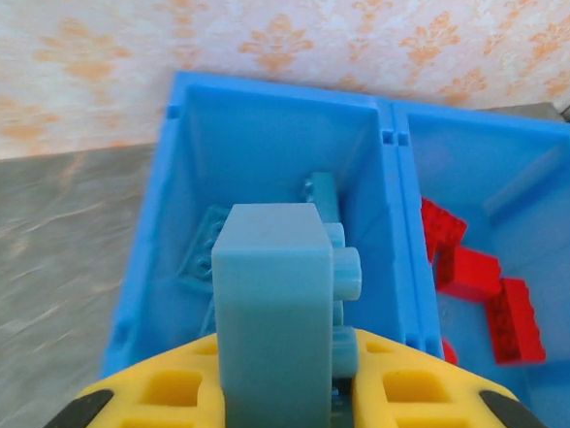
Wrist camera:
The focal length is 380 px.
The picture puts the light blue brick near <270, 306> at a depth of 2.4 inches.
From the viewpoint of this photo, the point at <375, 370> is 2.8 inches away.
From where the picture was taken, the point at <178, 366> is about 2.9 inches away.
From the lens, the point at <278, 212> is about 3.2 inches away.
